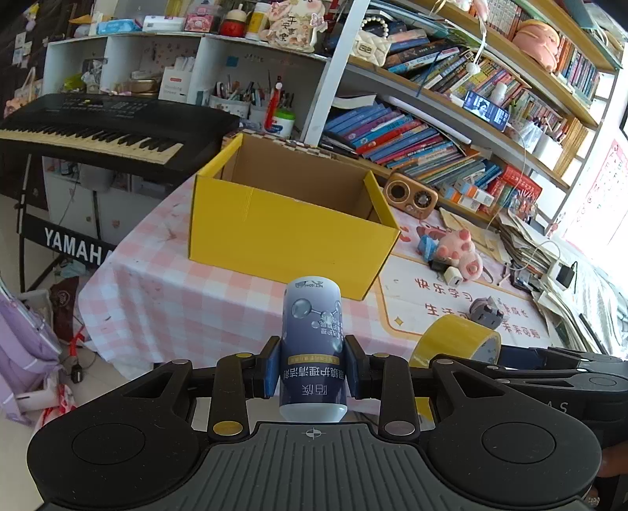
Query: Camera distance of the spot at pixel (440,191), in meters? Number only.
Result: 0.881
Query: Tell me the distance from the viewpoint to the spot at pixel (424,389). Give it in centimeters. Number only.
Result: 8.9
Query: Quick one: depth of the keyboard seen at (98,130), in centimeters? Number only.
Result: 54.3
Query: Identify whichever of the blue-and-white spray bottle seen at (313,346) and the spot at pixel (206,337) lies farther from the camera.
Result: spot at pixel (206,337)
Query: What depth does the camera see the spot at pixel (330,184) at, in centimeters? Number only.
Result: 49.8
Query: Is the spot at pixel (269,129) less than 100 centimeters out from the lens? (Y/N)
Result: Y
